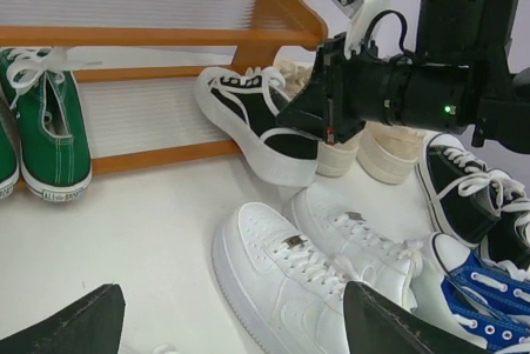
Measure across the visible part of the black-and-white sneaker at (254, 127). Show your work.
Actual span: about 8.3 cm
Opposite edges: (237, 143), (288, 100)
Apparent span = sqrt((288 - 237)^2 + (143 - 100)^2) = 67 px
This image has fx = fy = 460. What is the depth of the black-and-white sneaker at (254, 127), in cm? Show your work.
Depth = focal length * actual span / apparent span = 460 * 8.3 / 67 = 57.0 cm
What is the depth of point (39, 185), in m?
0.45
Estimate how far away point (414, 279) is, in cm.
46.2
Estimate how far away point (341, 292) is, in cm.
40.3
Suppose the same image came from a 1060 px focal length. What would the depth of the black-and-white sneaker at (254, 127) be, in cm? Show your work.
Depth = focal length * actual span / apparent span = 1060 * 8.3 / 67 = 131.3 cm
